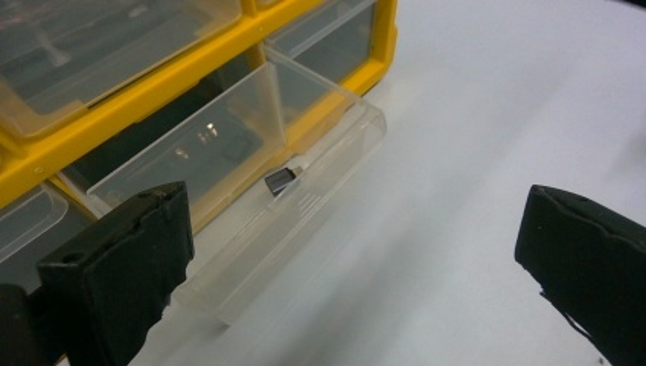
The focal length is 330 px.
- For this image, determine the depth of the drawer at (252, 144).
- 22.7cm
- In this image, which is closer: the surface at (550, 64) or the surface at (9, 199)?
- the surface at (9, 199)
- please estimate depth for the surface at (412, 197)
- 25.0cm
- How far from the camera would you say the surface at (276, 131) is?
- 23.7cm
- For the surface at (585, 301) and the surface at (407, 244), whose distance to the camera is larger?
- the surface at (407, 244)
